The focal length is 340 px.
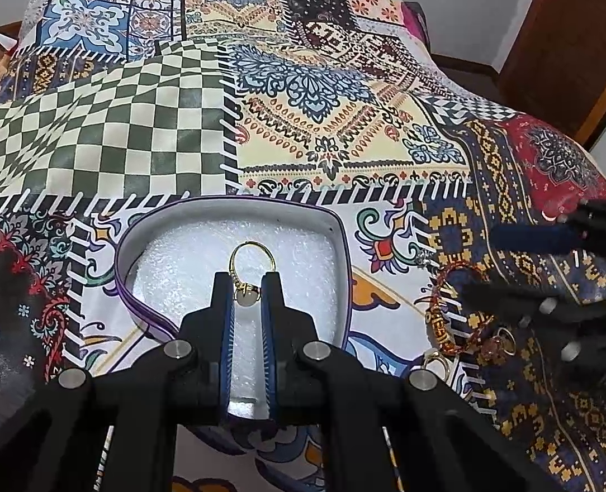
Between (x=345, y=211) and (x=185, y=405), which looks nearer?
(x=185, y=405)

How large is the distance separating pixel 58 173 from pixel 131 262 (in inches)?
2.76

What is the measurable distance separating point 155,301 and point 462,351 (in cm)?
16.3

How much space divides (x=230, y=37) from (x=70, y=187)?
0.360m

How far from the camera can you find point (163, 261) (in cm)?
13.8

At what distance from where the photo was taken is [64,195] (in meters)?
0.144

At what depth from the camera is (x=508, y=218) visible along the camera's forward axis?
0.808 feet

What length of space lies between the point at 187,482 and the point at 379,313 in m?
0.121

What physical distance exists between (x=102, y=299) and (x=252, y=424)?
0.284 feet

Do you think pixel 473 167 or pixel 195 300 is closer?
pixel 195 300

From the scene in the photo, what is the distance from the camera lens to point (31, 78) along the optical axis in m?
0.260

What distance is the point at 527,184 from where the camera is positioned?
0.266 meters

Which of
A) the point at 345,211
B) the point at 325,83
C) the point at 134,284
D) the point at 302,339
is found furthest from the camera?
the point at 325,83

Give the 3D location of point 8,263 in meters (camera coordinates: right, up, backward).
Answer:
(-0.142, -0.015, -0.123)

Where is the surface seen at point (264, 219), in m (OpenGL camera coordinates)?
(-0.018, 0.012, -0.157)

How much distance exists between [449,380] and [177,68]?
0.261 m

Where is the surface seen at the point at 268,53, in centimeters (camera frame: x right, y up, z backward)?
(-2.7, 17.4, -27.5)

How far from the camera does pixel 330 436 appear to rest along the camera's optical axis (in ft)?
0.203

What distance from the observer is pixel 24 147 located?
17.3cm

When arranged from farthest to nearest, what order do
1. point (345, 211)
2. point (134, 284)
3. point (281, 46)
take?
point (281, 46), point (345, 211), point (134, 284)

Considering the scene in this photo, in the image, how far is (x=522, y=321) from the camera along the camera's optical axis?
127 millimetres

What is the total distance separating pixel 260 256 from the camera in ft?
0.489
